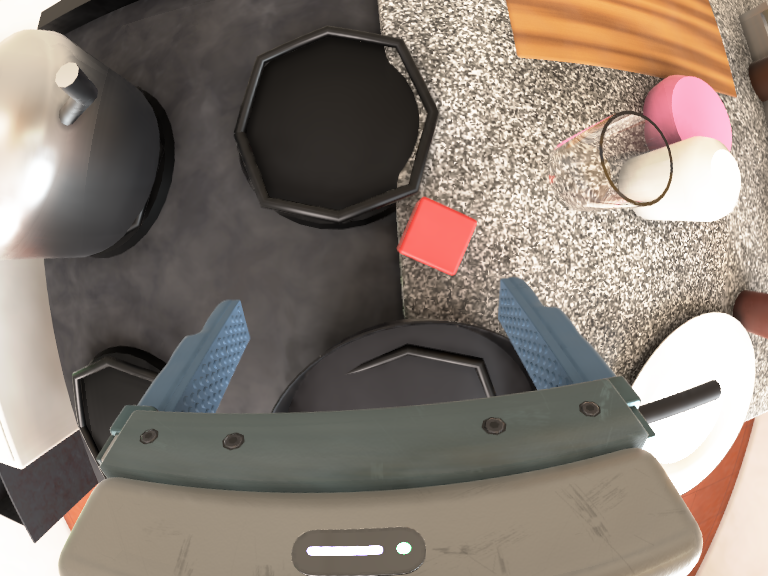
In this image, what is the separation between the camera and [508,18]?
0.312 meters

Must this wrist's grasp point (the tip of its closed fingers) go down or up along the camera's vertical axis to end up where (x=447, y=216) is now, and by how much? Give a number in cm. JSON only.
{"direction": "up", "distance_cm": 6.4}

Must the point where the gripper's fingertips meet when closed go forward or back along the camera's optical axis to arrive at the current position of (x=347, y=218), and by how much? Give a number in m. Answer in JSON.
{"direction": "forward", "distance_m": 0.159}

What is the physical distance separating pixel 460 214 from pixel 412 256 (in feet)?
0.163

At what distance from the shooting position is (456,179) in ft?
1.097

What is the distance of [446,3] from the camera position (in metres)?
0.311

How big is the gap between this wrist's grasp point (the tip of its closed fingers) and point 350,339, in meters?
0.126

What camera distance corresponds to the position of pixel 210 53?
0.329m

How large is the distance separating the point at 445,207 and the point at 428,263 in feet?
0.148

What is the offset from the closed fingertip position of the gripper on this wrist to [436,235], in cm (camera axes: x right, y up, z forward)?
(4.6, 4.9, 13.0)

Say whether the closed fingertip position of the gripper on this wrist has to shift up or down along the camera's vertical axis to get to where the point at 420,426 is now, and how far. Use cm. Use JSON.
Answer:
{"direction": "down", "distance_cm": 1.7}

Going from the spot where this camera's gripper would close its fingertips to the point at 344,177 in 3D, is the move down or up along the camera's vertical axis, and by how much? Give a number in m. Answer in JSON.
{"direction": "up", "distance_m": 0.106}

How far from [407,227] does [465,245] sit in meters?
0.049

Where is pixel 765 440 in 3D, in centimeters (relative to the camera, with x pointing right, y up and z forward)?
(209.1, -83.6, 126.7)

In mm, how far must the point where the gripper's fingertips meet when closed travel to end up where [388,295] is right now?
199

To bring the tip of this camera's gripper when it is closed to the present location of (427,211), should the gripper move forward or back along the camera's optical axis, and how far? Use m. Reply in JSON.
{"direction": "forward", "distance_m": 0.127}

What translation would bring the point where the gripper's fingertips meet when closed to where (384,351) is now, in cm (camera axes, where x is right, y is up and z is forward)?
(0.6, -4.7, 17.6)

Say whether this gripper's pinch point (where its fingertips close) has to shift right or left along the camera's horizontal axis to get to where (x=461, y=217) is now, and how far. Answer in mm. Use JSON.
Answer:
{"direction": "right", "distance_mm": 65}

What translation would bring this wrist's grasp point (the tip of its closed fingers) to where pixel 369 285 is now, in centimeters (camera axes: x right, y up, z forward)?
(-0.8, 1.1, 19.8)

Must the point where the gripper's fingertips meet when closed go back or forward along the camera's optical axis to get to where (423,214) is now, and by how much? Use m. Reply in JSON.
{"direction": "forward", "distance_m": 0.128}
